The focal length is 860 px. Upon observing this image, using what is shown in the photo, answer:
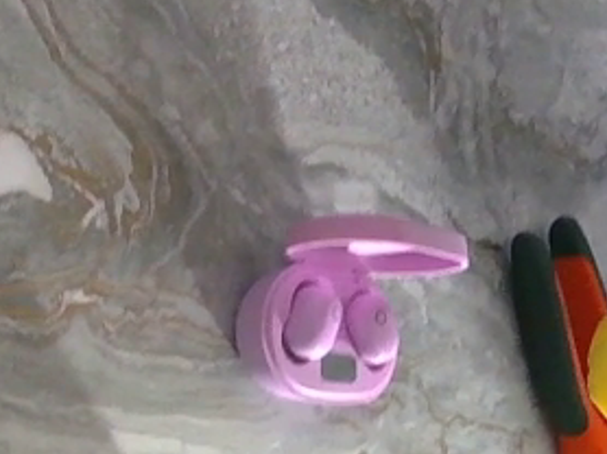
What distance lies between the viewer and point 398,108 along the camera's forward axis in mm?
332

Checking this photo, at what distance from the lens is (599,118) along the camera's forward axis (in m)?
0.456

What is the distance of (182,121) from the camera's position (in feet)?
0.829

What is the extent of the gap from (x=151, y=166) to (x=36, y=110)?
39mm

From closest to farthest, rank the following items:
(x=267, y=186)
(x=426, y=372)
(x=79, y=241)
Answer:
(x=79, y=241)
(x=267, y=186)
(x=426, y=372)

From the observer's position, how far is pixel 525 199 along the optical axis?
39.0 centimetres

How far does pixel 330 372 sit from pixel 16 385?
9.3cm

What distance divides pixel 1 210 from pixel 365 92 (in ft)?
0.514

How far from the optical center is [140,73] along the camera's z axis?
0.244 metres

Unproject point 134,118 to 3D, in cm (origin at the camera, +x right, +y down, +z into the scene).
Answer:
(-4.8, -3.1, 23.9)

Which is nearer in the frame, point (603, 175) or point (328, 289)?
point (328, 289)

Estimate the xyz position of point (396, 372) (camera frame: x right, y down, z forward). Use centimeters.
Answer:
(3.1, 5.1, 30.9)

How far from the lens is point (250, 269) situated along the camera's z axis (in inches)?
10.40

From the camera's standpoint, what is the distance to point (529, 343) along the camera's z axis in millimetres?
366

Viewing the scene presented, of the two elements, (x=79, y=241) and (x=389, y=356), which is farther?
(x=389, y=356)

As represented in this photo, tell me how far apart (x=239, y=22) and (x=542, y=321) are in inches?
6.99

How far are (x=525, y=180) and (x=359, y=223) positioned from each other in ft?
0.537

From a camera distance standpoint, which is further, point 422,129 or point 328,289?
point 422,129

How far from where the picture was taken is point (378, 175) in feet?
1.043

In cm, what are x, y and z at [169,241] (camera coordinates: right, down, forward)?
(-3.9, 0.4, 24.3)

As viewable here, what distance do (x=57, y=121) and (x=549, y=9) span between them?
29.1 centimetres

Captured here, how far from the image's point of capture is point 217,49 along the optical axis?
0.268 meters

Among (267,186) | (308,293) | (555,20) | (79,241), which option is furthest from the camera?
(555,20)
